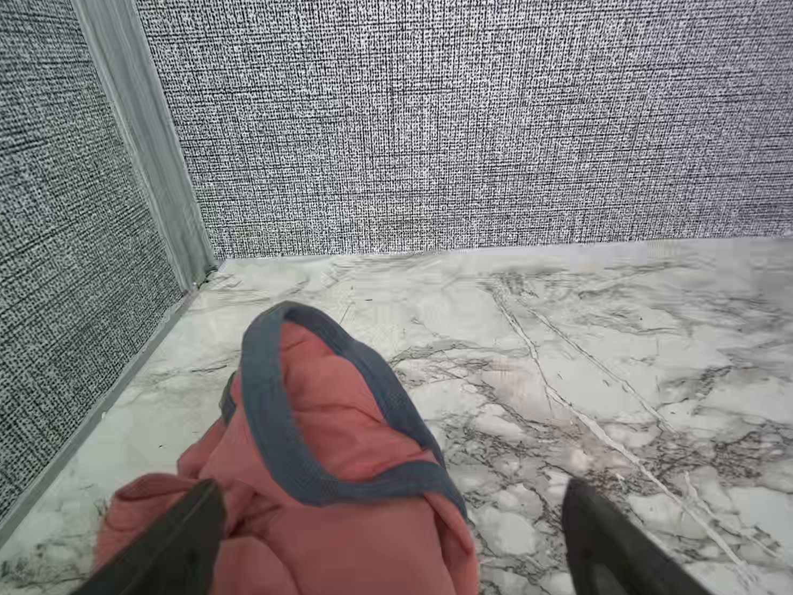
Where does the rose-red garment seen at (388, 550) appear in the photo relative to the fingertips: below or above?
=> below
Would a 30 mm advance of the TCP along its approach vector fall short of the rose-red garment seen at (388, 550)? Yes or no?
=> no
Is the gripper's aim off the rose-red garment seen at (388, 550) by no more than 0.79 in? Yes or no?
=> no
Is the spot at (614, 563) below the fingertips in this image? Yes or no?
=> yes
